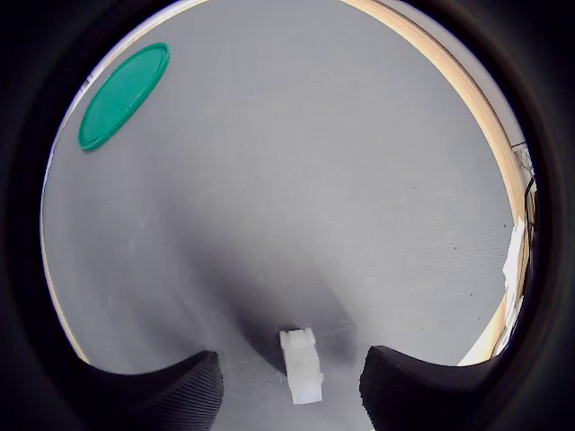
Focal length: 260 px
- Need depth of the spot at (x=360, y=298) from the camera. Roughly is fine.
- 88 millimetres
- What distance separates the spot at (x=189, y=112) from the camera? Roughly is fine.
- 89 millimetres
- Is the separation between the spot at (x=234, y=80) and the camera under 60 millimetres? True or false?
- false
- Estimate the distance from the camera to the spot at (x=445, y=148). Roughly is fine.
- 96 millimetres
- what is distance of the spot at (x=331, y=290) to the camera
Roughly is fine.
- 88 millimetres
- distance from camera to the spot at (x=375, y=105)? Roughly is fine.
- 94 millimetres
